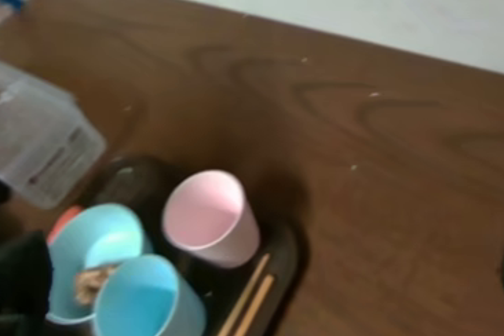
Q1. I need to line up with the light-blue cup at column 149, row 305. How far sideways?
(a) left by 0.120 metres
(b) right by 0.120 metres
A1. a

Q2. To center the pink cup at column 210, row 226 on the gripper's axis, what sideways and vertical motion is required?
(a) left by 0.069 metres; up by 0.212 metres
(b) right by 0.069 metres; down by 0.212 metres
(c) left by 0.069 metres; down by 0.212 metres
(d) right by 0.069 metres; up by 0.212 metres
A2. c

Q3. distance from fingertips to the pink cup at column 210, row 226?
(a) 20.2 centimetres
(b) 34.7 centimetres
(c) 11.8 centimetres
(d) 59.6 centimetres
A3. b

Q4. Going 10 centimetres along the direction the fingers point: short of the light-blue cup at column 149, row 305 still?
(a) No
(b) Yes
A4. b

